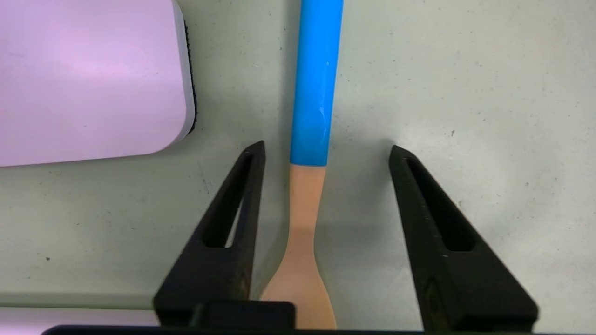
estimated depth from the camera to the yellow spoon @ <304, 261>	13.4 centimeters
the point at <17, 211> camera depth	13.7 centimeters
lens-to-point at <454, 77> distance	12.5 centimeters
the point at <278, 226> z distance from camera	14.1 centimeters
